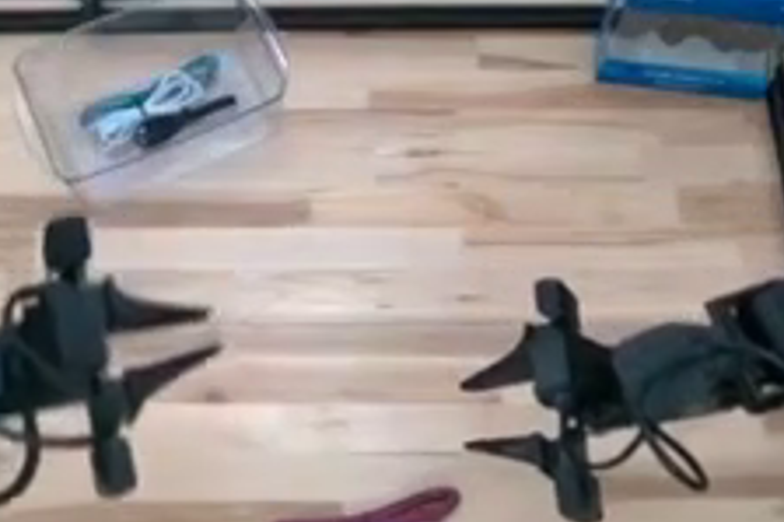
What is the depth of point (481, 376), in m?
0.88
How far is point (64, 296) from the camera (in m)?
0.67
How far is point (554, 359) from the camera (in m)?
0.78
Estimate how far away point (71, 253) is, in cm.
72.6
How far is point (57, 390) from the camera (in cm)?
68.1
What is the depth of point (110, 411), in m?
0.70
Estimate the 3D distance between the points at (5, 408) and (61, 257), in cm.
10.1
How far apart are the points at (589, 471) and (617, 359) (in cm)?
8.3
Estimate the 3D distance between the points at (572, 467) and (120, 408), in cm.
32.3
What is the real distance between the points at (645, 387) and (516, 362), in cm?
15.4
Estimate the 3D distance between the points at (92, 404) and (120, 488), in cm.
6.2
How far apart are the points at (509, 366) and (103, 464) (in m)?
0.34
